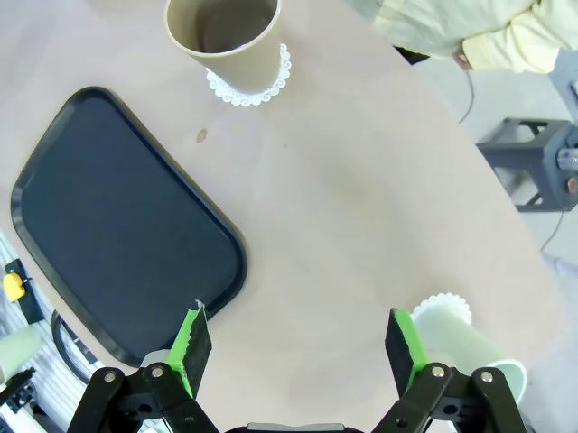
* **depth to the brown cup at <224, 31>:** 291 mm
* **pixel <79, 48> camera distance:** 340 mm
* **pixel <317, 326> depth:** 392 mm
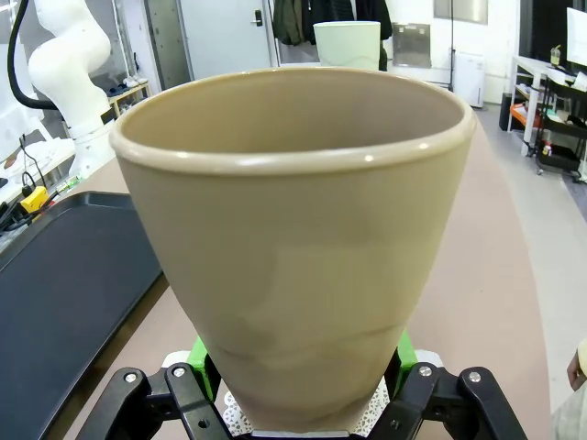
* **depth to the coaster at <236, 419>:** 158 mm
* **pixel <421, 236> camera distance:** 62 mm
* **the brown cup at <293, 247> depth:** 55 mm
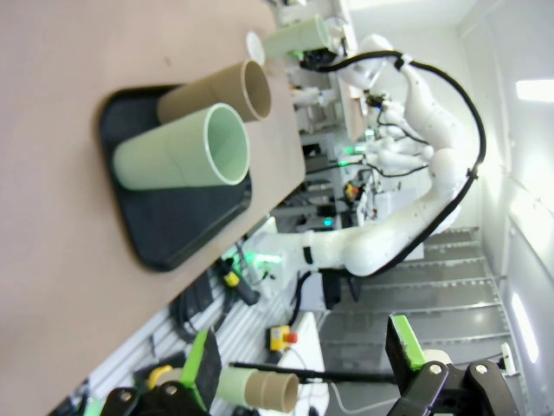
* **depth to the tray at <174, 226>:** 461 mm
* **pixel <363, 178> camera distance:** 2548 mm
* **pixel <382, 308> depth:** 4066 mm
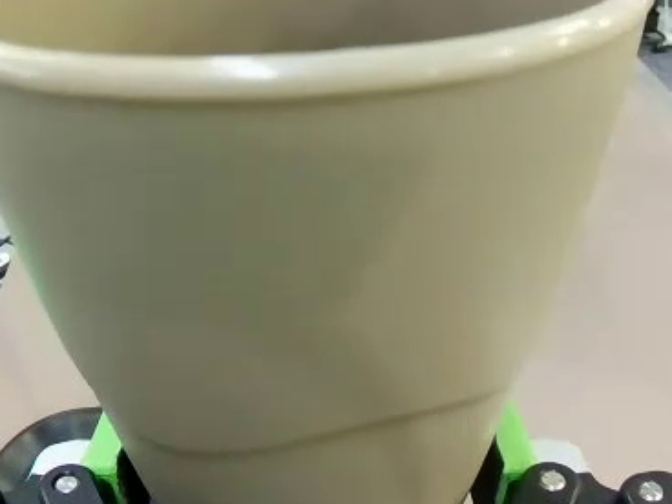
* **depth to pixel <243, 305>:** 63 mm
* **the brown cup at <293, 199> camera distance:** 54 mm
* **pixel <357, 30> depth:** 113 mm
